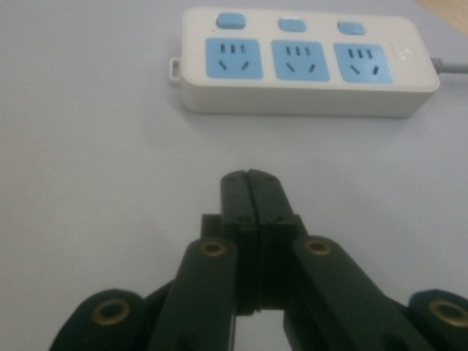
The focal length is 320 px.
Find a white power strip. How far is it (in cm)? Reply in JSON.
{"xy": [269, 62], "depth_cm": 20.0}
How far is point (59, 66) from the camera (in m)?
0.222
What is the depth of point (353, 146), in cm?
21.4
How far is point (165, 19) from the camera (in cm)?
25.2
